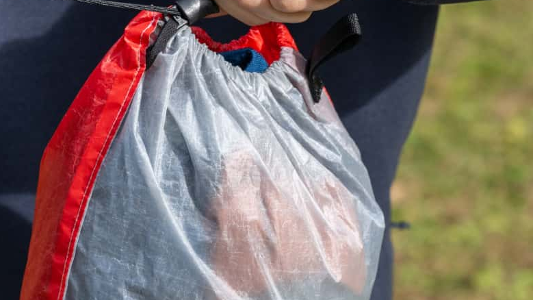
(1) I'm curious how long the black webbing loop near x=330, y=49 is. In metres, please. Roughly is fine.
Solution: 0.04
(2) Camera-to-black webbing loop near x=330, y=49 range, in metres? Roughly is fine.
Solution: 0.58
